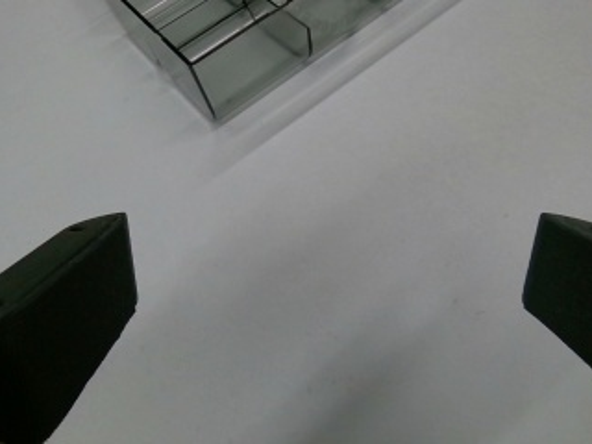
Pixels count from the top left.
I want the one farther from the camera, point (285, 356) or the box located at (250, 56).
box located at (250, 56)
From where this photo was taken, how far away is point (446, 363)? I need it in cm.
14.2
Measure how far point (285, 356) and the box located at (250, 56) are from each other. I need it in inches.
5.2
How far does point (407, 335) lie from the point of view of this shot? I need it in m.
0.149
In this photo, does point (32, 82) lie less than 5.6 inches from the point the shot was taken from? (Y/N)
N
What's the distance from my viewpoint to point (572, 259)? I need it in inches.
3.1
